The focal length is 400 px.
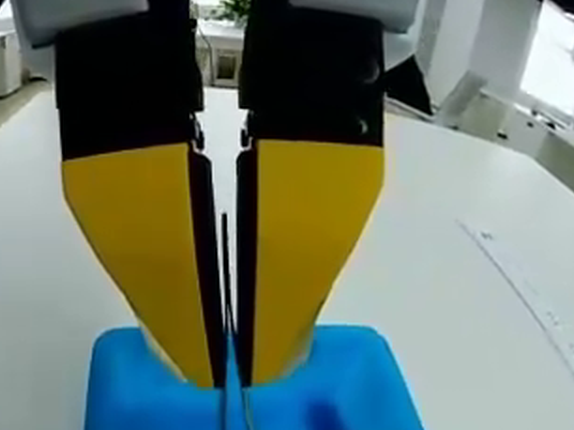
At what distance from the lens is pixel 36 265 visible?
23.5cm

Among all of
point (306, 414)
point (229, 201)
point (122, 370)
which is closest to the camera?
point (122, 370)

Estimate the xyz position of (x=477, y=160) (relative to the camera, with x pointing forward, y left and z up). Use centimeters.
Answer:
(70.6, -36.5, 12.2)

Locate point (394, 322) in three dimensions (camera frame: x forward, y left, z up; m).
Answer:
(0.257, -0.075, -0.070)

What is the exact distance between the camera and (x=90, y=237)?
0.195 feet

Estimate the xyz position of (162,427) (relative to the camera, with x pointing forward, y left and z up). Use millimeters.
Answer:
(154, 56, -94)

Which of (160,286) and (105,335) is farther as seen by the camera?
(105,335)

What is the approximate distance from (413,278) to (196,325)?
26.8 centimetres

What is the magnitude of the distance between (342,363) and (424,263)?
0.188 m

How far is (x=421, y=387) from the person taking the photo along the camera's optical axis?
21.1 cm

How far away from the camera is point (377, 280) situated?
0.294 metres

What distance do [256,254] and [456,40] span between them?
4.527 m

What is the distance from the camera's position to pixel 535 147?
2.635 meters

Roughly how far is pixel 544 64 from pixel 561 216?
472.9 cm

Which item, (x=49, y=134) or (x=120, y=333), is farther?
(x=49, y=134)

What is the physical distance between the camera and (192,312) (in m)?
0.066

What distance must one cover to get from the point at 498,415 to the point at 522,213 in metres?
0.411

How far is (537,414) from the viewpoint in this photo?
0.677ft

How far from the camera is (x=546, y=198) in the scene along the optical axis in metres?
0.652

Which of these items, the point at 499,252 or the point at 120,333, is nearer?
the point at 120,333

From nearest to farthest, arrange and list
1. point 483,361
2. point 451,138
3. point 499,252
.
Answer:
point 483,361
point 499,252
point 451,138

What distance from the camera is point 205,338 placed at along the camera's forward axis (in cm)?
6.8

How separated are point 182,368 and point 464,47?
4.484 m
